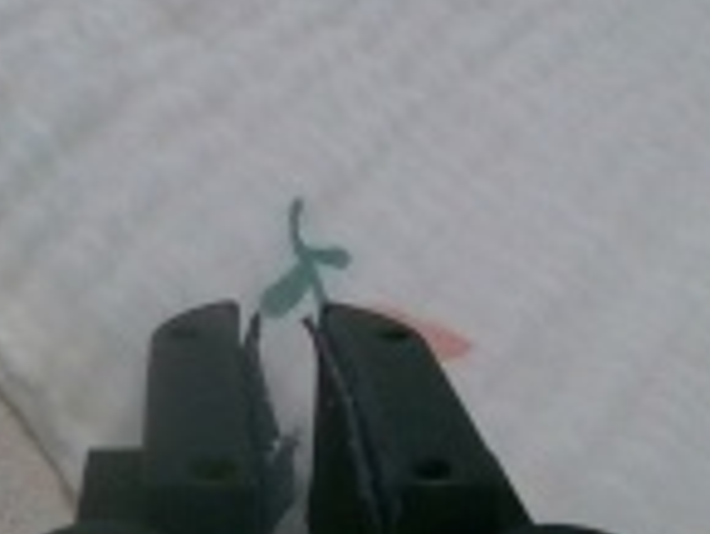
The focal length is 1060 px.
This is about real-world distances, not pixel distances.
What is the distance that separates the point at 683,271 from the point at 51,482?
8.5 cm

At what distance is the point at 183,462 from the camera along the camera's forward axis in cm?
7.5

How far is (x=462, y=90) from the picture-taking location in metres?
0.153

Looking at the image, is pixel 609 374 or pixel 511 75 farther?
pixel 511 75

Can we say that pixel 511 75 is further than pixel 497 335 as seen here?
Yes

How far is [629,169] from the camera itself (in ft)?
0.501

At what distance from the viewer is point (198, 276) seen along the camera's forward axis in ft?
0.387

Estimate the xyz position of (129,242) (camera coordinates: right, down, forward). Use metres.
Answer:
(-0.027, -0.003, 0.123)

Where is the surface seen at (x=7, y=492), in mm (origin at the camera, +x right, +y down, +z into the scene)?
(-35, 23, 102)

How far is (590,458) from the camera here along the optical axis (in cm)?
12.5

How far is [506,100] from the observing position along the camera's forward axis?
0.154 metres

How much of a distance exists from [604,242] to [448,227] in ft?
0.069

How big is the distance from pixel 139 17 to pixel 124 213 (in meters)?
0.034

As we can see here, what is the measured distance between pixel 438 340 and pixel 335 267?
15mm

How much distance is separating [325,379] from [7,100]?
0.066 m

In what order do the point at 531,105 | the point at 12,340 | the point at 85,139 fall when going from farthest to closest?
the point at 531,105 → the point at 85,139 → the point at 12,340

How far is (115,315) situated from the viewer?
10.6 cm

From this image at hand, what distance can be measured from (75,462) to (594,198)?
79mm

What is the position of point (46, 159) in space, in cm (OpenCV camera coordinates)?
(-3.8, -1.3, 12.7)

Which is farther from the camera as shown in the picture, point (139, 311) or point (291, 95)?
point (291, 95)

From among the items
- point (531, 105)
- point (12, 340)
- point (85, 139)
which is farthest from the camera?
point (531, 105)

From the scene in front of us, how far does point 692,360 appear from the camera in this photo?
0.448ft

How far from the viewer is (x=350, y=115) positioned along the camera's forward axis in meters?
0.145
